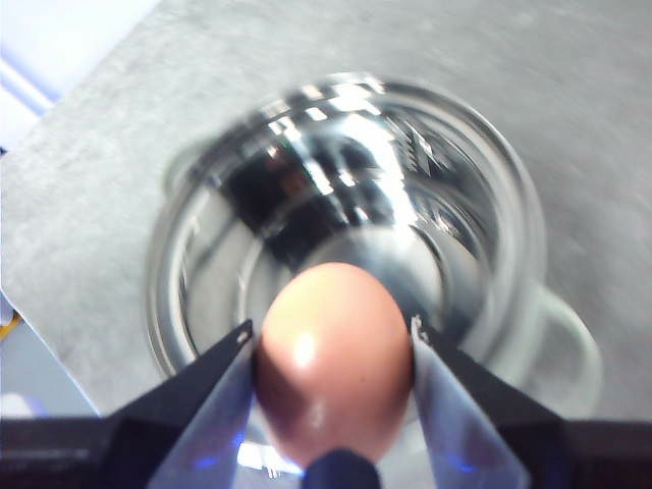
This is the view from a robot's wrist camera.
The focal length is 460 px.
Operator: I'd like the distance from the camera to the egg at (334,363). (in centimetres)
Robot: The egg at (334,363) has a depth from the camera of 10.6 centimetres.
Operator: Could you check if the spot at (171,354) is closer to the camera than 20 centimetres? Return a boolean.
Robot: False
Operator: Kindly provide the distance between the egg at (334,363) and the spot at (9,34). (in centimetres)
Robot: The egg at (334,363) and the spot at (9,34) sit about 130.4 centimetres from each other.
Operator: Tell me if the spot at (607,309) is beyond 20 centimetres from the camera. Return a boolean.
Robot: True
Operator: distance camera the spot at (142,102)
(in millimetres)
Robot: Along the camera's viewing axis, the spot at (142,102) is 616 millimetres out.
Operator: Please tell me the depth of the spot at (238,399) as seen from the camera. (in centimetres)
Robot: From the viewpoint of this photo, the spot at (238,399) is 10.8 centimetres away.
